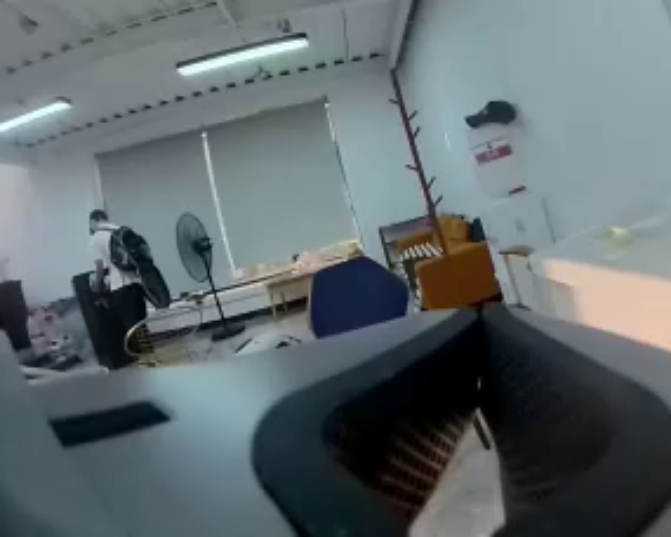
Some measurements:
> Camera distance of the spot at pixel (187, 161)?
approx. 441.8 cm
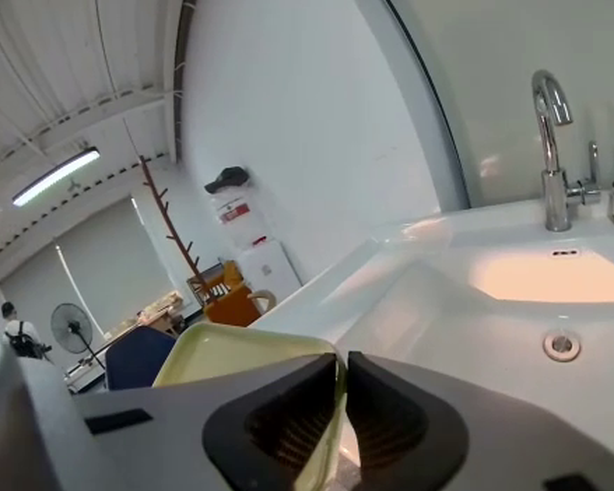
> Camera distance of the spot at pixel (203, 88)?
approx. 141.5 cm
